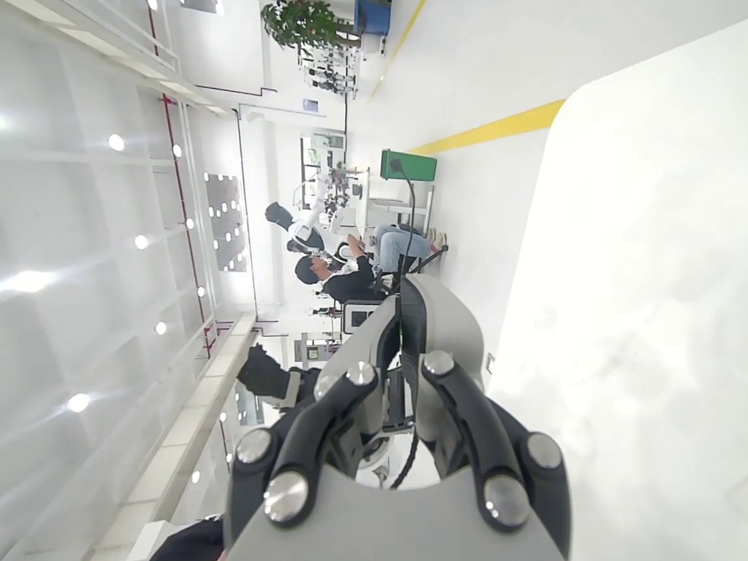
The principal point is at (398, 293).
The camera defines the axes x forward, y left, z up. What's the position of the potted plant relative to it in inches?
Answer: 159.9, 59.0, 150.0
